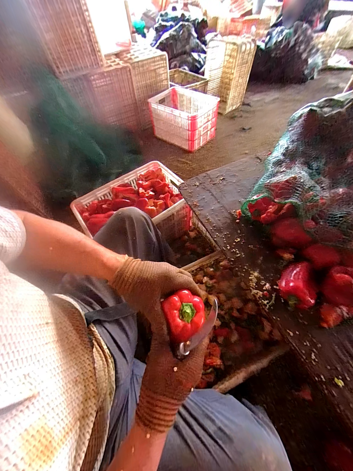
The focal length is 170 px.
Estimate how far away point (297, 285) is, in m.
0.44
